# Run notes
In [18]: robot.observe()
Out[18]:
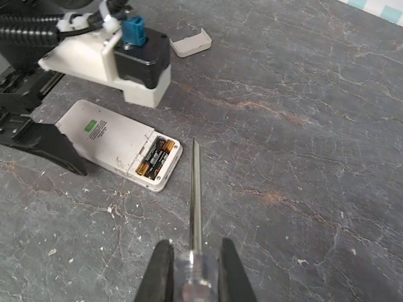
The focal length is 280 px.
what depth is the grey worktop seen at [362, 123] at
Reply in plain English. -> The camera is 32.8 cm from the grey worktop seen at [362, 123].
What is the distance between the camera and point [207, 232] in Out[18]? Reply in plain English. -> Maybe 26.4 cm.
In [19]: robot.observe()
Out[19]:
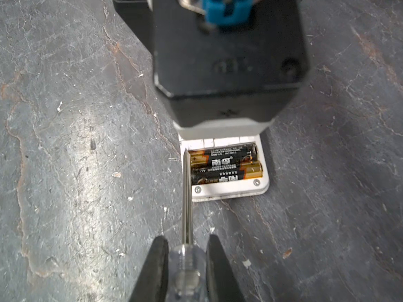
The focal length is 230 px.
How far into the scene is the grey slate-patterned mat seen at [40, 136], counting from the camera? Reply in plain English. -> Its depth is about 17.7 cm.
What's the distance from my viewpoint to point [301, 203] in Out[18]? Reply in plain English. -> The depth is 27.9 cm.
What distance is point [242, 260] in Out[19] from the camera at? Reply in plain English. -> Roughly 15.5 cm.
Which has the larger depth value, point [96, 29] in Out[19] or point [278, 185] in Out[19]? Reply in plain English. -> Point [96, 29] in Out[19] is further.
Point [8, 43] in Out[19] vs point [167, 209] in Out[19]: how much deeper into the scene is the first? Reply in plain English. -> It's 3.7 cm farther away.
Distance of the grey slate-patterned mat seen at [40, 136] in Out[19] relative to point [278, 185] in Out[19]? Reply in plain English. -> Best guess: 18.1 cm.
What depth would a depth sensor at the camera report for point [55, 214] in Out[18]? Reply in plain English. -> It's roughly 26.9 cm from the lens.
